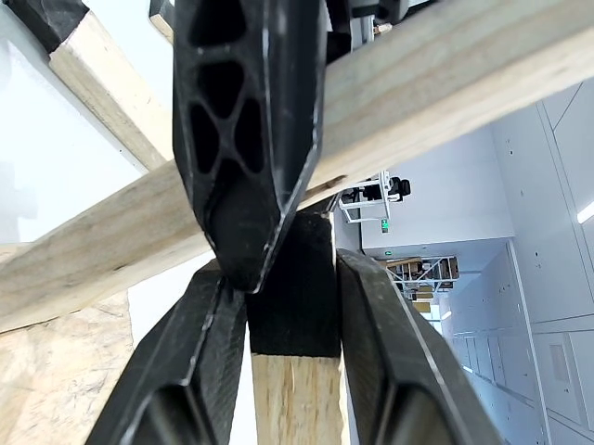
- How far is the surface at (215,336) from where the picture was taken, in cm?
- 6 centimeters
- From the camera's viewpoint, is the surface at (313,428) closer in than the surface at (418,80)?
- no
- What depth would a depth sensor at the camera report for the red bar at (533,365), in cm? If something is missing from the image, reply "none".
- none
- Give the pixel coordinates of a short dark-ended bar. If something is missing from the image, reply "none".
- (289,390)
